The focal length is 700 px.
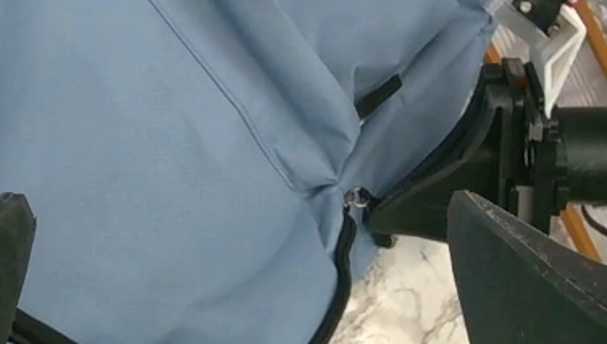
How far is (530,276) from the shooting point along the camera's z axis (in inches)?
4.18

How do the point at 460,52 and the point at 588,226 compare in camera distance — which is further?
the point at 588,226

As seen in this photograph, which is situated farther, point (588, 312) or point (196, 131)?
point (196, 131)

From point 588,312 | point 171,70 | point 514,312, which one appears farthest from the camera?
point 171,70

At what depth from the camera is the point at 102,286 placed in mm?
294

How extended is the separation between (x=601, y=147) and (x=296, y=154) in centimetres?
16.5

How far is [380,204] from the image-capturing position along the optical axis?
1.452 ft

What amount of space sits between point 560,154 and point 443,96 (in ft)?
0.423

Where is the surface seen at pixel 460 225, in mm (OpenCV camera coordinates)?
(31, 10, 142)

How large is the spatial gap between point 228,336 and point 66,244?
3.27 inches

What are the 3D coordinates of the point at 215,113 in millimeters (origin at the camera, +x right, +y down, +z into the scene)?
(-47, -31, 370)

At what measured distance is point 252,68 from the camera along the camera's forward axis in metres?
0.386

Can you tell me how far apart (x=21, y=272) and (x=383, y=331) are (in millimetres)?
378

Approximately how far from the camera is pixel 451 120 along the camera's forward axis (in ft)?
1.618

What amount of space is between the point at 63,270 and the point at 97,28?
0.119 meters

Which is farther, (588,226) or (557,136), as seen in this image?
(588,226)

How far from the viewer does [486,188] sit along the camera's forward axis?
41.5cm

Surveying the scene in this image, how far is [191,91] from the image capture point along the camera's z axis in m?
0.361

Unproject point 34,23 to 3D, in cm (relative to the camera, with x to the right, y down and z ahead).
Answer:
(-12.2, -6.7, 30.7)

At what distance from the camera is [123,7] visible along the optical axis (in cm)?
34.2

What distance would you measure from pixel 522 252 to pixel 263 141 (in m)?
0.287

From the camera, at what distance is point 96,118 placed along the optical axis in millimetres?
320

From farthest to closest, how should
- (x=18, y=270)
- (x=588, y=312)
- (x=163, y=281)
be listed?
(x=163, y=281)
(x=18, y=270)
(x=588, y=312)
